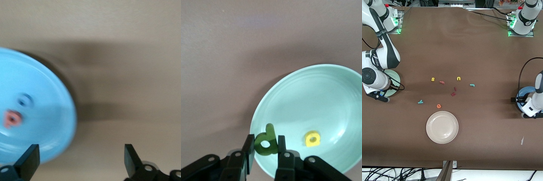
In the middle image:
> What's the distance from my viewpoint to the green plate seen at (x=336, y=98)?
22.3 centimeters
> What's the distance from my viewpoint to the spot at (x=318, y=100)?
22.1 centimeters
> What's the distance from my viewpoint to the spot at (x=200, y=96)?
20.4 centimeters
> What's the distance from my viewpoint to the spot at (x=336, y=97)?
22.2 centimeters
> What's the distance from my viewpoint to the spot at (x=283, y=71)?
20.7 centimeters
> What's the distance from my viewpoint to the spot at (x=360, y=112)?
22.8 centimeters
